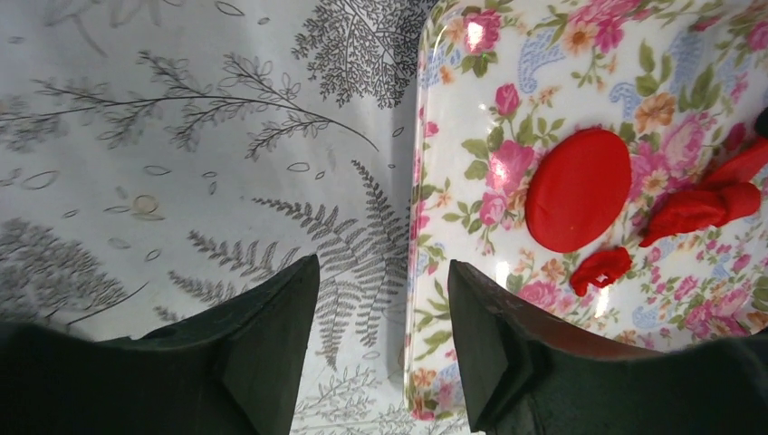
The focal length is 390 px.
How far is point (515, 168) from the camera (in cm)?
18.4
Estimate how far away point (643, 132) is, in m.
0.199
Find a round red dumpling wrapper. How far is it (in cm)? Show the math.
Pixel: (582, 177)
Edges: (533, 236), (624, 144)
Apparent size = √((624 − 533)² + (236 − 144)²) = 129 px
Actual size ≈ 6.5 cm
Distance = focal length × actual size / apparent size = 390 × 6.5 / 129 = 19.7 cm
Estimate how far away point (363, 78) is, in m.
0.151
